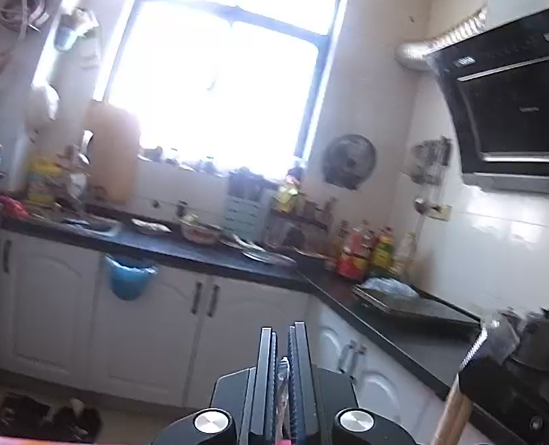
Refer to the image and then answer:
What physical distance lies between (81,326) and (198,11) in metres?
1.722

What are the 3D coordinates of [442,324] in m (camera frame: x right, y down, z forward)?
(0.544, 0.323, 1.231)

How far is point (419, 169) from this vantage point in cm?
206.1

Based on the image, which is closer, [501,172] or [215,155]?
[501,172]

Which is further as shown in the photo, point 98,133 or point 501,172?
point 98,133

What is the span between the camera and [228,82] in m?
2.132

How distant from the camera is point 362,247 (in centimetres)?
186.2

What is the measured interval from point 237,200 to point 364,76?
0.997m

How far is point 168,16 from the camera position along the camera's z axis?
2.024m

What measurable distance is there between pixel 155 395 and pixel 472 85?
173.8 centimetres

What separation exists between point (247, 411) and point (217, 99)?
2.176 meters

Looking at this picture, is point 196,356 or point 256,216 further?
point 256,216

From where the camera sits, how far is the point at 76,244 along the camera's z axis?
138.6 cm

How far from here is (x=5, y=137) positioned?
1.487 meters

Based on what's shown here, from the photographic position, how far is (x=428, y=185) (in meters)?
1.977

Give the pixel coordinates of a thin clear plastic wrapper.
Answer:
[281, 374]

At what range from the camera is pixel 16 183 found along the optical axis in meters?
1.603

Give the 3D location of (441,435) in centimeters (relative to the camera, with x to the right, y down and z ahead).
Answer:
(7.2, 9.0, 14.9)
